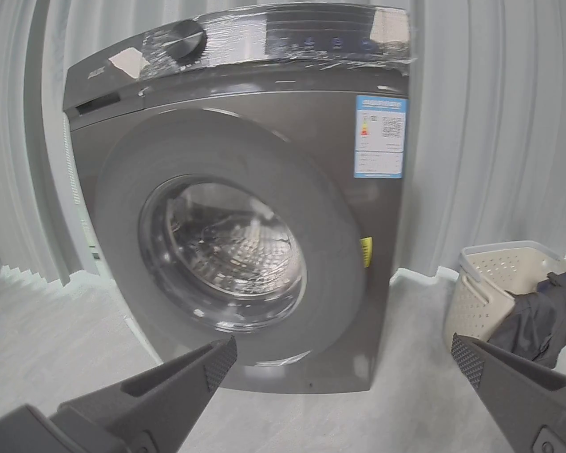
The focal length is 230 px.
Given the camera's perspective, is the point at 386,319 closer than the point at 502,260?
No

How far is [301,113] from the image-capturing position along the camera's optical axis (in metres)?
0.281

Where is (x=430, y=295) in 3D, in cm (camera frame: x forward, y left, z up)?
(85.0, -63.3, -31.2)

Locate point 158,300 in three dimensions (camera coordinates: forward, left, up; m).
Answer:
(0.454, 0.262, -0.149)

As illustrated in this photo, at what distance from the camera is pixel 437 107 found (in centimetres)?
68.7

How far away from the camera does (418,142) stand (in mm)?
790

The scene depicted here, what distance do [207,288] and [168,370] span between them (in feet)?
1.519

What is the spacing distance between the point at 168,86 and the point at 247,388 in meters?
0.716

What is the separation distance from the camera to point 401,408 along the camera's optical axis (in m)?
0.476

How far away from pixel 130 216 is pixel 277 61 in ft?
1.114

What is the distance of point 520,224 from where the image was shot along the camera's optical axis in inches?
30.77

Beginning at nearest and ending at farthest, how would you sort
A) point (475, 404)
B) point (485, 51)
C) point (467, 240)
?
point (475, 404)
point (485, 51)
point (467, 240)

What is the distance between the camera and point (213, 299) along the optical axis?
1.631 ft

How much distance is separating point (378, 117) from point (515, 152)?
3.181 feet

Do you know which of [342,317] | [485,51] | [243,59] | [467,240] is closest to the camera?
[243,59]

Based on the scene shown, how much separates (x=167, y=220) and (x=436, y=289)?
3.465ft

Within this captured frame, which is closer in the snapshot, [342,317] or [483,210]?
[342,317]

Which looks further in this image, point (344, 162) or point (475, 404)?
point (475, 404)

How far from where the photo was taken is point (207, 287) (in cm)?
51.0

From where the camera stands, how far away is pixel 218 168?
0.309m

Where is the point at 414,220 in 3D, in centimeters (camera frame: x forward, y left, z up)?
(90.6, -57.5, 2.4)

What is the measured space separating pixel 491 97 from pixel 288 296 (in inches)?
40.11

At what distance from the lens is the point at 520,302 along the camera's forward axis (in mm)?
313
